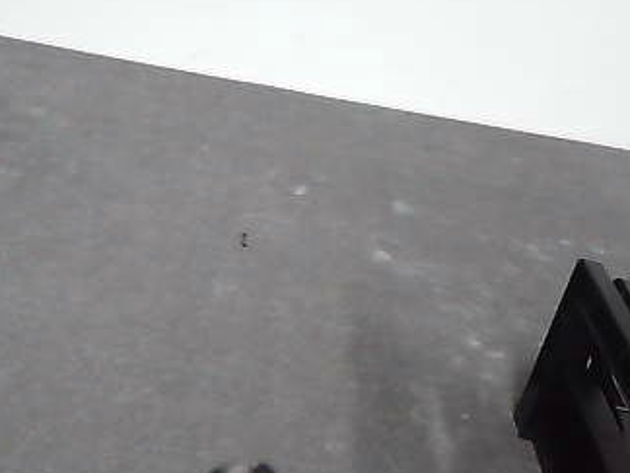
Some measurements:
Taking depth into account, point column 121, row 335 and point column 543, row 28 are 0.451 metres apart.
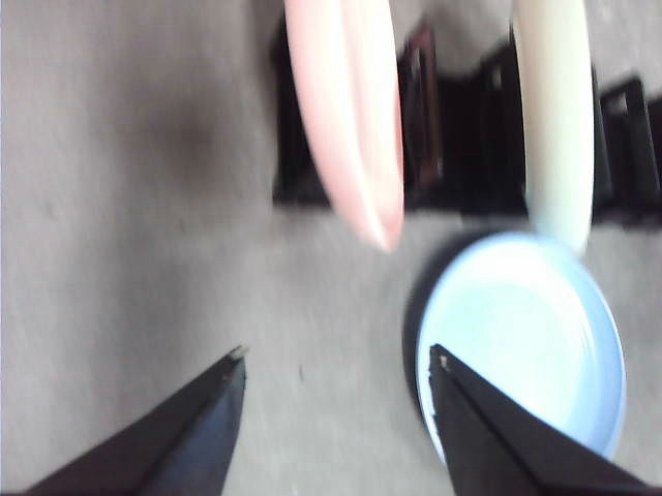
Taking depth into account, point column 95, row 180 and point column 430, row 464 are 0.297 metres apart.
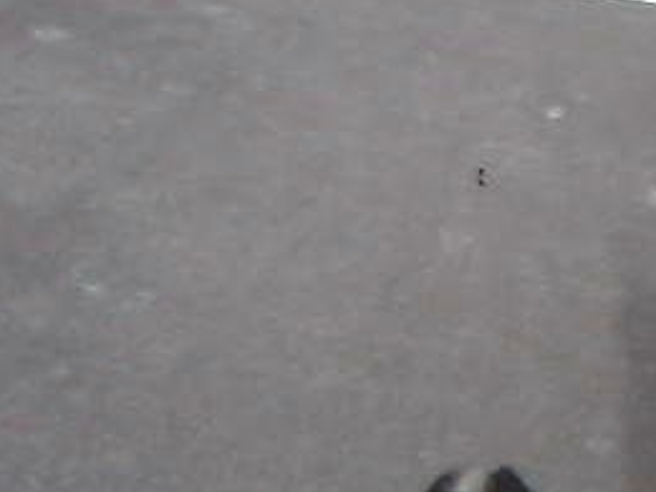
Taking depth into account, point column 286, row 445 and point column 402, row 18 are 0.357 metres apart.
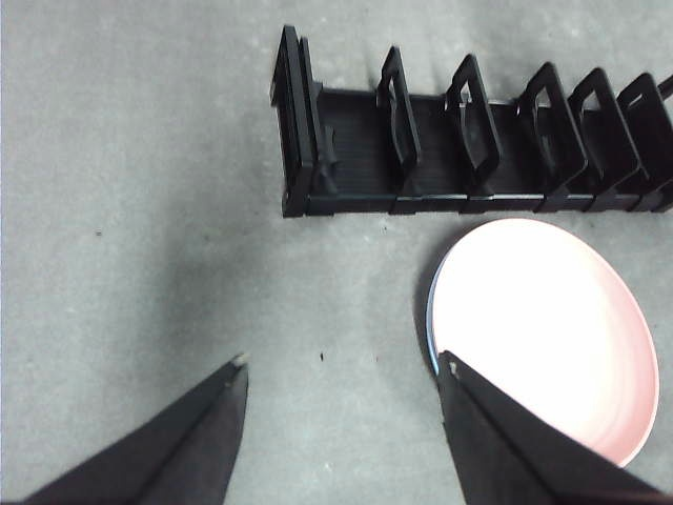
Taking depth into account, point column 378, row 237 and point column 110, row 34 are 0.281 metres apart.
